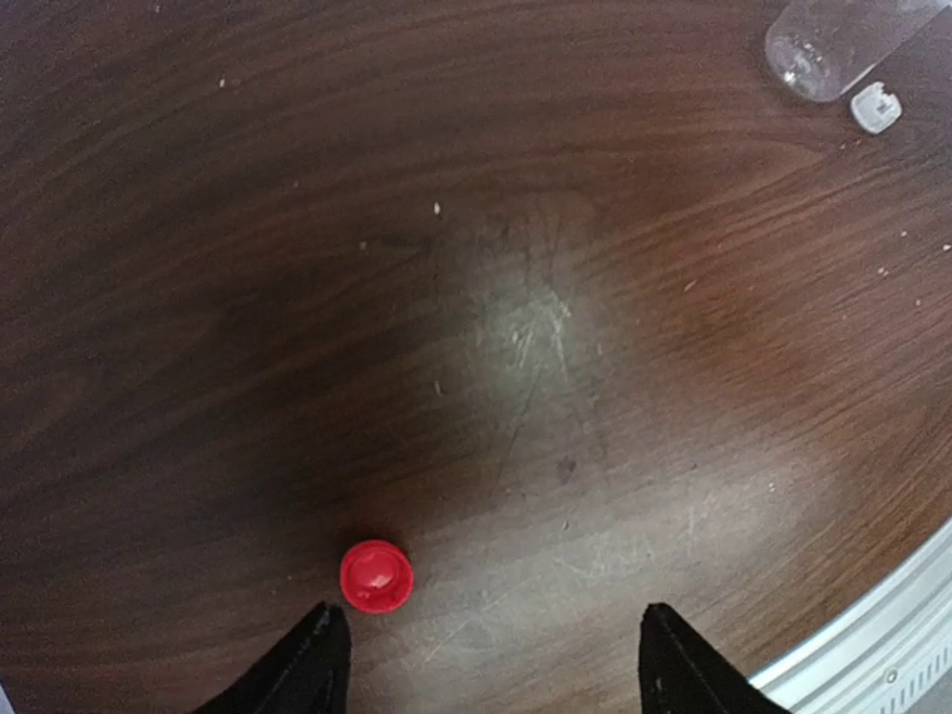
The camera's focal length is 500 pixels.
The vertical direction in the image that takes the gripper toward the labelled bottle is up.
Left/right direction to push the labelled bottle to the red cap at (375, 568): left.
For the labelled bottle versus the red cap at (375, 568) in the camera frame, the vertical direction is up.
